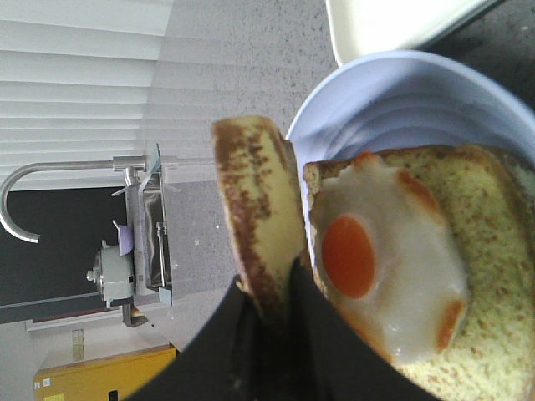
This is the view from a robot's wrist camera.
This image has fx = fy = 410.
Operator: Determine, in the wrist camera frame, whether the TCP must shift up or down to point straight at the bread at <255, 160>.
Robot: up
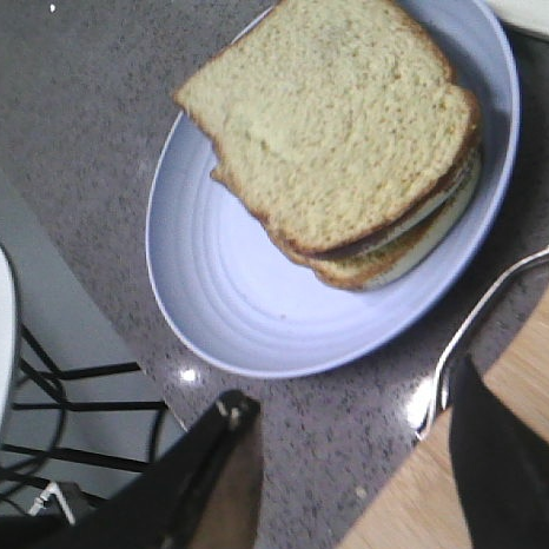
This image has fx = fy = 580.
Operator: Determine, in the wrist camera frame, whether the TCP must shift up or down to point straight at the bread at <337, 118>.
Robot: up
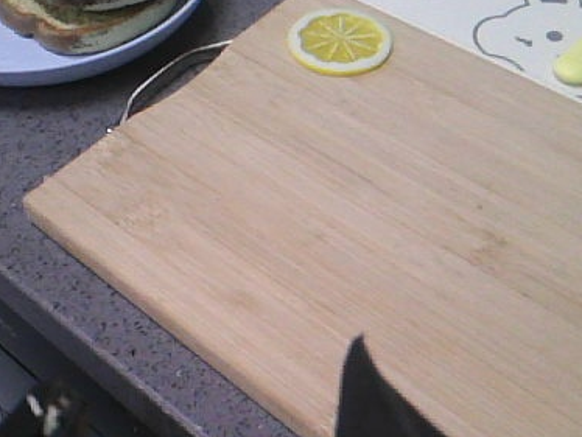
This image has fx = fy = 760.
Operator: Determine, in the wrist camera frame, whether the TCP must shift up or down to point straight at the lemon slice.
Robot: up
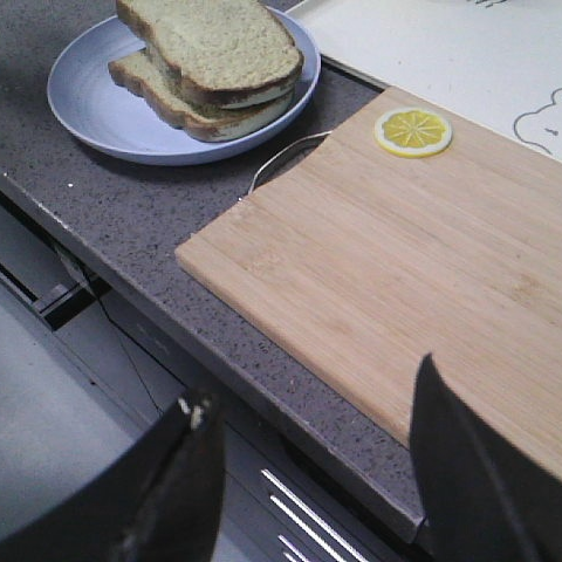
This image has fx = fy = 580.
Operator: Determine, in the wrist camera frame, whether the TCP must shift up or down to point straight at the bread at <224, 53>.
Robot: up
